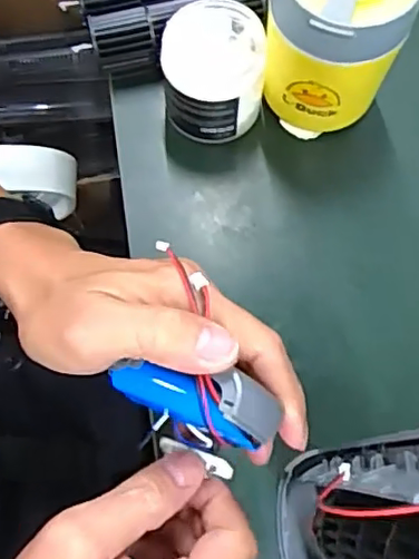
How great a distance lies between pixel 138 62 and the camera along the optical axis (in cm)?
50.0

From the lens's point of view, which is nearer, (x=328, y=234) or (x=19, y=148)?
(x=328, y=234)

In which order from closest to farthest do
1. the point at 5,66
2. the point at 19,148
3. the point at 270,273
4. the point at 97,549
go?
the point at 97,549 → the point at 270,273 → the point at 19,148 → the point at 5,66

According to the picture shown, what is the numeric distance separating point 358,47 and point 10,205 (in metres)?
0.226

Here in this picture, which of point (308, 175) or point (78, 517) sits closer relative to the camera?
point (78, 517)

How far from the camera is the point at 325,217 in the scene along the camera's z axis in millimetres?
490

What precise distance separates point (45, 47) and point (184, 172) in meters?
0.735

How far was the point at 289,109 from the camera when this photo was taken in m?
0.476

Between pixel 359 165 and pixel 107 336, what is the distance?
305mm

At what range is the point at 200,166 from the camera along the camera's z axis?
19.51 inches

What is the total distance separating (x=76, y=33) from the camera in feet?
3.847

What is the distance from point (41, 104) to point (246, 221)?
73.6cm

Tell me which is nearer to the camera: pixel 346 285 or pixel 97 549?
pixel 97 549

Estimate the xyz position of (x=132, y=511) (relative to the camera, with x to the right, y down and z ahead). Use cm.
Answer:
(-3.3, 9.7, 28.2)

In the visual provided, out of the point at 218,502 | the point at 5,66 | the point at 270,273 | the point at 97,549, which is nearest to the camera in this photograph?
the point at 97,549

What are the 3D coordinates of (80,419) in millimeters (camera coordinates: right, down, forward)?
(-98, 106, 501)

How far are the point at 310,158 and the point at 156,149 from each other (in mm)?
120

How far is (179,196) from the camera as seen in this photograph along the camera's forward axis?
0.486 meters

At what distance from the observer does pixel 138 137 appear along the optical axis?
504 millimetres

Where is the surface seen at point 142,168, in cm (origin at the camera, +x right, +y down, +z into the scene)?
(-5.2, -8.7, 49.8)

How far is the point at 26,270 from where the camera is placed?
1.037 ft

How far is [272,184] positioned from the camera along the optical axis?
0.490 m

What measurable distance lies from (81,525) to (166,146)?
30.7 centimetres
